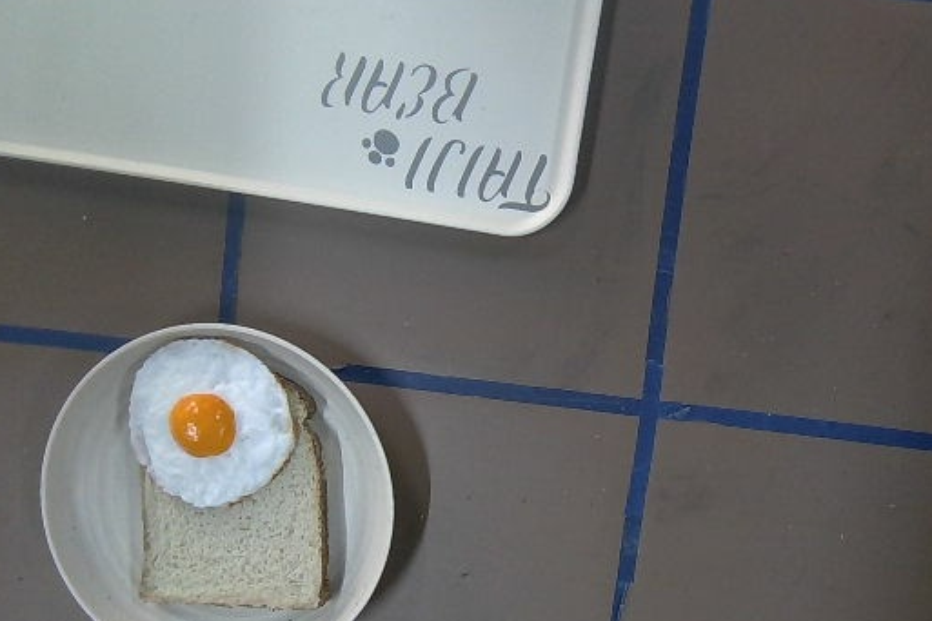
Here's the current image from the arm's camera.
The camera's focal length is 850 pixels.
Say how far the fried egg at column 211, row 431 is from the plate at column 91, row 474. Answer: About 8.8 cm.
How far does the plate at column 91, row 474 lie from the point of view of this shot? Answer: Estimated at 48.6 cm.
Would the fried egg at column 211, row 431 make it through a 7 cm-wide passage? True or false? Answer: false
